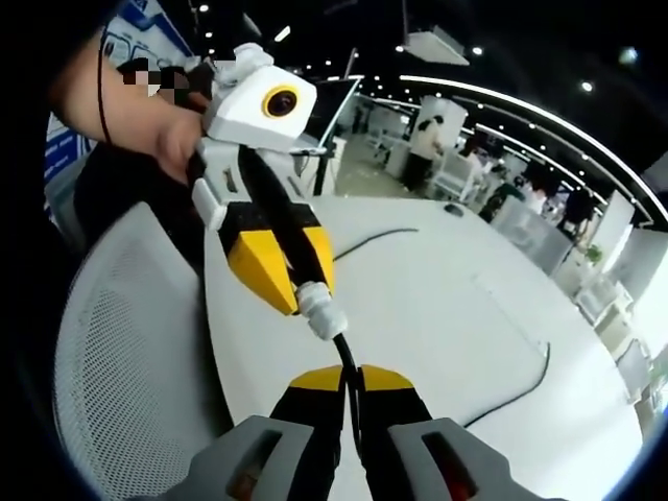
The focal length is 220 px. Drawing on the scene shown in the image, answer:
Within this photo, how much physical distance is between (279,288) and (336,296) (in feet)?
0.850

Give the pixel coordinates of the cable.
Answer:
[344,360]

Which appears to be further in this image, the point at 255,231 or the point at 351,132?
the point at 351,132

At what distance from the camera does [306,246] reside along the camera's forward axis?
0.430 feet

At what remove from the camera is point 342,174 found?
3.313 metres

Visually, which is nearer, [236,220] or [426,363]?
[236,220]

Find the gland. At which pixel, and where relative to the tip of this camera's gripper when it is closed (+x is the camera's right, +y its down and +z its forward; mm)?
[321, 311], offset (-15, -35, -14)

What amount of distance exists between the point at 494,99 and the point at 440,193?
3.023 metres

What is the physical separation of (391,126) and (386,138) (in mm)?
568

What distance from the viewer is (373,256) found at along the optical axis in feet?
1.568

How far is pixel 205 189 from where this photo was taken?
0.355 ft

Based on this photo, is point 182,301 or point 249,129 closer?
point 249,129

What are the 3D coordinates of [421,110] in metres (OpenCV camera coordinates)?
(1.817, -3.492, 4.082)

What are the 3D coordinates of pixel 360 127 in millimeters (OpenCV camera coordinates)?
(421, -3242, 4760)

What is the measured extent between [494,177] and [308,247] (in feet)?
15.651

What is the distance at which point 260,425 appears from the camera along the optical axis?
4.9 cm

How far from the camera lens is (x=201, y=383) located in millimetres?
194

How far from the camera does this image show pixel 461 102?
3.519 metres

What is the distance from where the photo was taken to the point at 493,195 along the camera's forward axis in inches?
87.66
